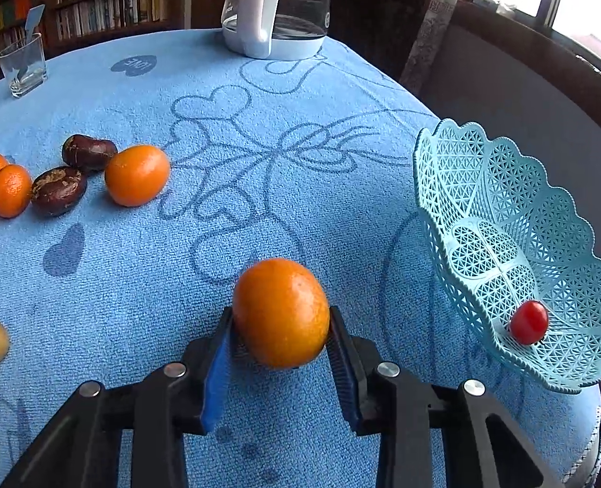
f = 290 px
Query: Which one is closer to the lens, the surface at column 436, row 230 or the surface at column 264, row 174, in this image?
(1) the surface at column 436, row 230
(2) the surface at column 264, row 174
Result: (1) the surface at column 436, row 230
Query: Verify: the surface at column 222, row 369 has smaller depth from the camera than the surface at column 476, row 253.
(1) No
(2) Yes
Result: (2) Yes
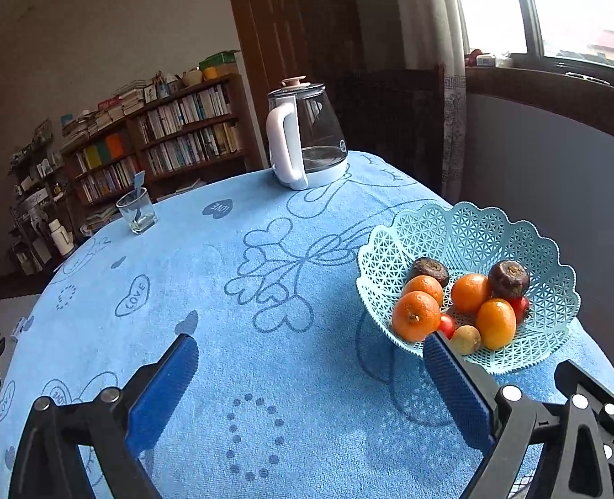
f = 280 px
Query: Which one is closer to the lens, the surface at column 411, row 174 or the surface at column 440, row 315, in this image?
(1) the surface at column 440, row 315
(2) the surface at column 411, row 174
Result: (1) the surface at column 440, row 315
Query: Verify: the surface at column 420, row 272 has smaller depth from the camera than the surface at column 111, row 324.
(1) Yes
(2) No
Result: (1) Yes
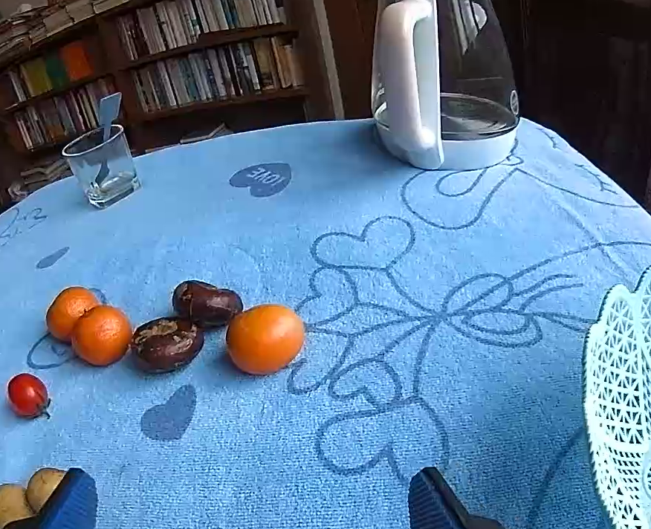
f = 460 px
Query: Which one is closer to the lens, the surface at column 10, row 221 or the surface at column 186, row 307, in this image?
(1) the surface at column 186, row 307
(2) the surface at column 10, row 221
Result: (1) the surface at column 186, row 307
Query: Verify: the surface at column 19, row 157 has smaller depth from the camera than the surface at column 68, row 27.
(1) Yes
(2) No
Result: (2) No
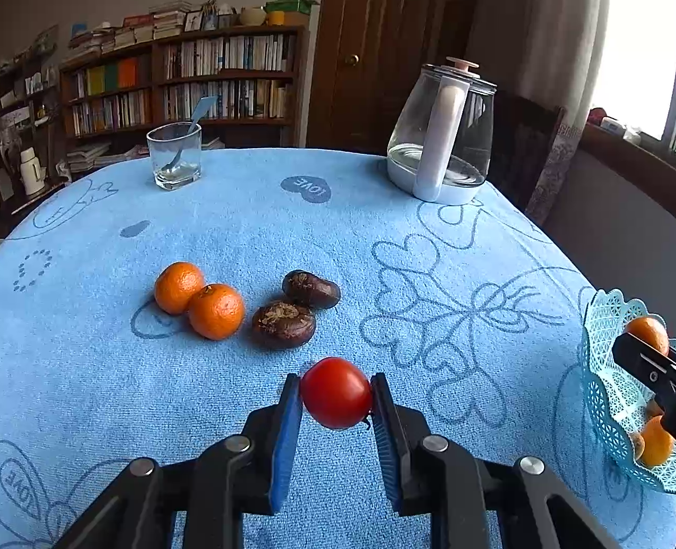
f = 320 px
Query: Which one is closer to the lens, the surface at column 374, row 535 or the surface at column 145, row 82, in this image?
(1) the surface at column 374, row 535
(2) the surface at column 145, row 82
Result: (1) the surface at column 374, row 535
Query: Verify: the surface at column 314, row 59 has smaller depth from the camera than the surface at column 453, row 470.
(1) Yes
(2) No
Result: (2) No
